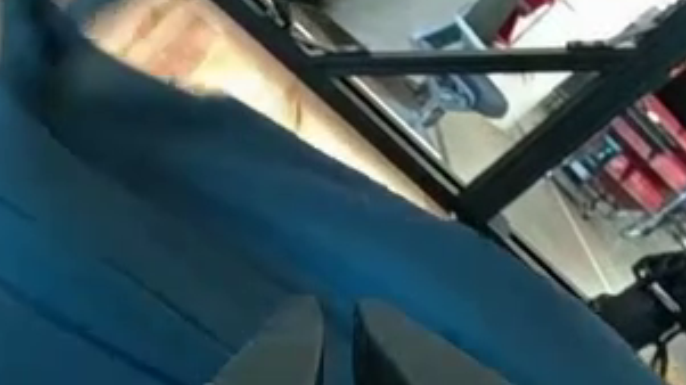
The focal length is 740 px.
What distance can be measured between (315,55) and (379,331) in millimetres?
639

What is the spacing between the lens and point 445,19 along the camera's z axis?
2.945 meters

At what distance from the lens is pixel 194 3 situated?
659mm

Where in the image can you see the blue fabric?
[169, 260]

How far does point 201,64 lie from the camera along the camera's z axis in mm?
563

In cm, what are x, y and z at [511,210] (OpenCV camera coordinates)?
(17.2, 1.9, 78.6)

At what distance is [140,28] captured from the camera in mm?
525

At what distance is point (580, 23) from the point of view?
9.880ft

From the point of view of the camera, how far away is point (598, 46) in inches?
25.96

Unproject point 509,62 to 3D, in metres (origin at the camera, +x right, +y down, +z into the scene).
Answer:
(0.143, -0.114, 0.667)

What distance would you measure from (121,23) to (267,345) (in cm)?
46.7

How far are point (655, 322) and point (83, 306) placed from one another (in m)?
0.684

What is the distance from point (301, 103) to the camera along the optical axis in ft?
2.231

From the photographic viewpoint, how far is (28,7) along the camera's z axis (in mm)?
234
